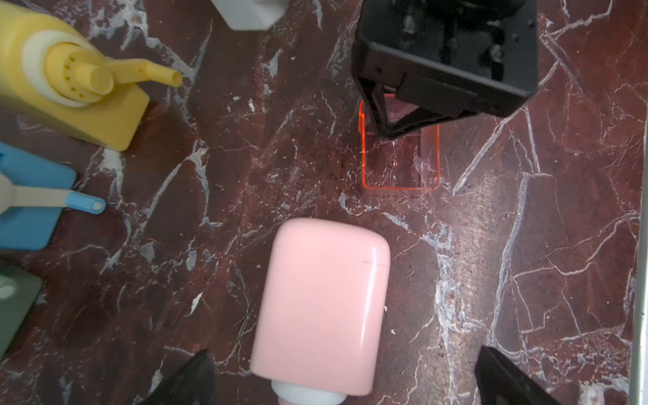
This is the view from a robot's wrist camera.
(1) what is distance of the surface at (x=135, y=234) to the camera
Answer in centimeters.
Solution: 20.6 centimeters from the camera.
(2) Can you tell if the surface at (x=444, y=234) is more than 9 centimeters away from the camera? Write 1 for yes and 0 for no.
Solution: 1
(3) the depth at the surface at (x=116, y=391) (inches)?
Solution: 7.3 inches.
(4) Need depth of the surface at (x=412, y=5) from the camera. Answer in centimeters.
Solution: Around 9.2 centimeters.
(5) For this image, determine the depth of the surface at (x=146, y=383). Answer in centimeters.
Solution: Roughly 18.5 centimeters.
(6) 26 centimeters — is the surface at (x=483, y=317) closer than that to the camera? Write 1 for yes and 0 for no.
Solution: 1
